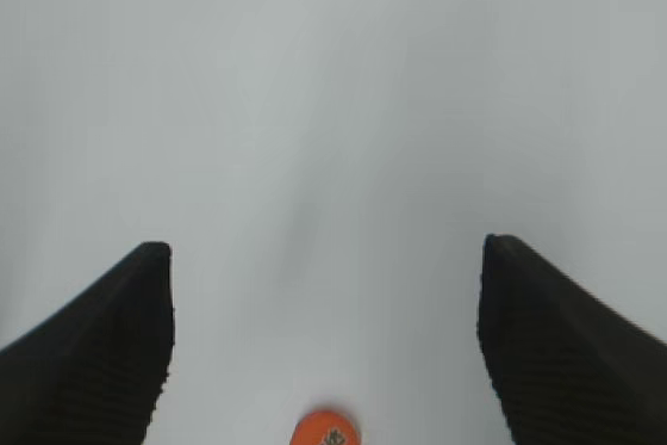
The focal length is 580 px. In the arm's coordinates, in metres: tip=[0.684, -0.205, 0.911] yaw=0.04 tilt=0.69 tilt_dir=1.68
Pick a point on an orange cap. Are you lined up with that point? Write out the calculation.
Orange cap: pixel (324, 440)
Spot straight below the gripper: (340, 302)
Gap right in the image ≈ -0.006 m
Gap up in the image ≈ -0.053 m
Image right, in the arm's axes = (cos(yaw), sin(yaw)) = (cos(0.04), sin(0.04)) = (0.999, 0.040)
Image up, in the arm's axes = (-sin(yaw), cos(yaw)) = (-0.040, 0.999)
Move = gap right · image right + gap up · image up = -0.006 · (0.999, 0.040) + (-0.053) · (-0.040, 0.999) = (-0.004, -0.053) m
Goal = tip + move = (0.684, -0.205) + (-0.004, -0.053) = (0.680, -0.258) m
Distance to move = √((-0.004)² + (-0.053)²) = 0.053 m
Lined up (within 0.02 m)? 0.053 ≥ 0.02, so no
